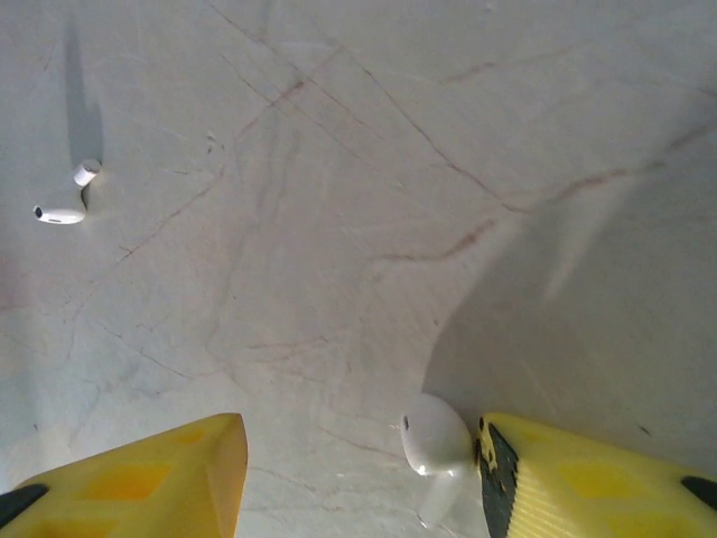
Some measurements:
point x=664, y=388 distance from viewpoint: 7.4 centimetres
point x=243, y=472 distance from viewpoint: 9.1 centimetres
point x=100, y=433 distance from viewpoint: 20.7 centimetres
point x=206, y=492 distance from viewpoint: 7.1 centimetres
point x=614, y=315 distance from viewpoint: 7.6 centimetres
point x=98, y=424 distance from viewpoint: 20.7 centimetres
